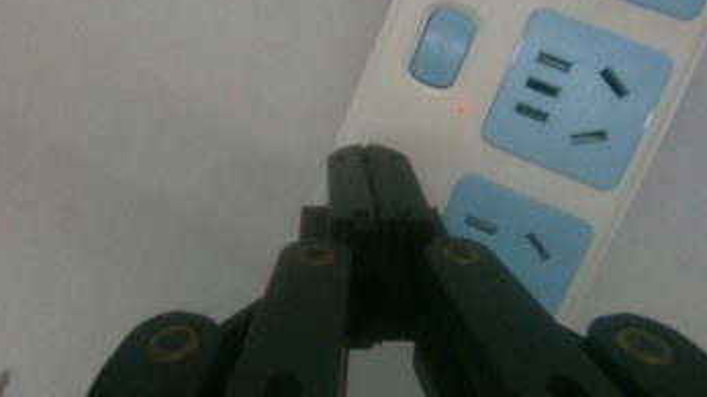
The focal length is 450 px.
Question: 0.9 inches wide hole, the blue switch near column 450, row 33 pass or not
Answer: Yes.

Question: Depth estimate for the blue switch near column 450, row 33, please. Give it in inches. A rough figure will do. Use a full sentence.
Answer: The blue switch near column 450, row 33 appears at a camera distance of 4 inches.

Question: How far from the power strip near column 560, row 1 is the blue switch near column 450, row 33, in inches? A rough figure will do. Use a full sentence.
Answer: Measured point to point, the blue switch near column 450, row 33 and the power strip near column 560, row 1 are 1 inch apart.

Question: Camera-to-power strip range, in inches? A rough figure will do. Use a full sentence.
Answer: In camera coordinates, the power strip has a depth of 4 inches.

